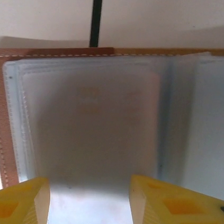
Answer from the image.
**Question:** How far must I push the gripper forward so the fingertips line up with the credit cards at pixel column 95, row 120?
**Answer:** 1.1 centimetres in the pointing direction.

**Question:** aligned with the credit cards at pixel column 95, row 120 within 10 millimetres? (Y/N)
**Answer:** N

